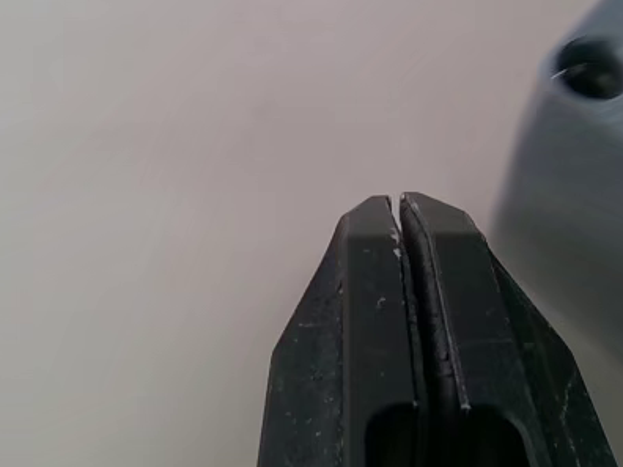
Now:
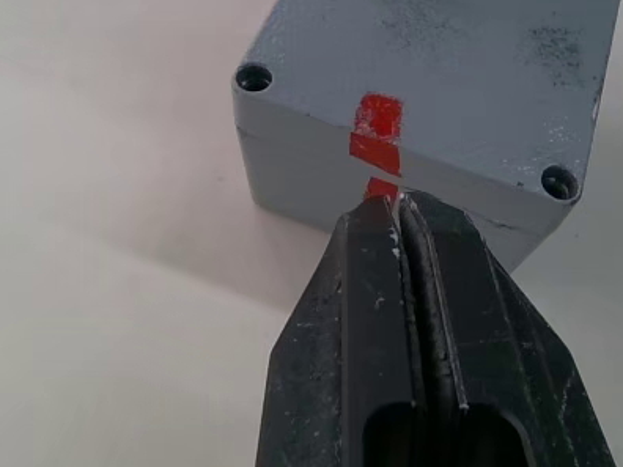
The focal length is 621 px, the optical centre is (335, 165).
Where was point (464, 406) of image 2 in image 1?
on the gripper
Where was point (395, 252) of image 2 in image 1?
on the gripper
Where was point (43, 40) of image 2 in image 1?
[209, 29]
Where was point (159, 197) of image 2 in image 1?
hidden
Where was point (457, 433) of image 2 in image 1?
on the gripper
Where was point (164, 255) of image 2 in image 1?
hidden
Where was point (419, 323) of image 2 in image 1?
on the gripper
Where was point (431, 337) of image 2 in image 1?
on the gripper
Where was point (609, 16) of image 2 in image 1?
out of view
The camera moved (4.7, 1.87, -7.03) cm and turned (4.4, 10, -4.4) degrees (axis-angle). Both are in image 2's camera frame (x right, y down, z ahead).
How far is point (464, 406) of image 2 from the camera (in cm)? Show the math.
Same point in image 1: it moves with the camera, so can't triangulate
Depth ~ 5.7 cm
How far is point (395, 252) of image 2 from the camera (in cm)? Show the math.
Same point in image 1: it moves with the camera, so can't triangulate
Depth ~ 7.5 cm
